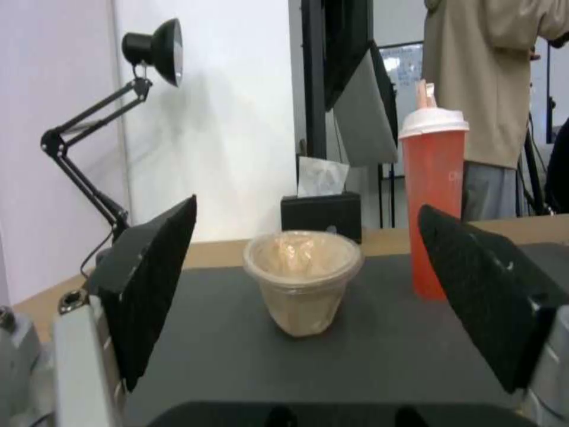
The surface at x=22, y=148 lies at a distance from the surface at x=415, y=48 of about 3.00 metres.
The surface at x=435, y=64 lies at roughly 1.24 metres from the camera.
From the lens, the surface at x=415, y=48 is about 2.76 metres away.
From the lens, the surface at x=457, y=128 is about 0.35 metres away.
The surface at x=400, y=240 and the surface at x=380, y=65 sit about 1.33 metres from each other.
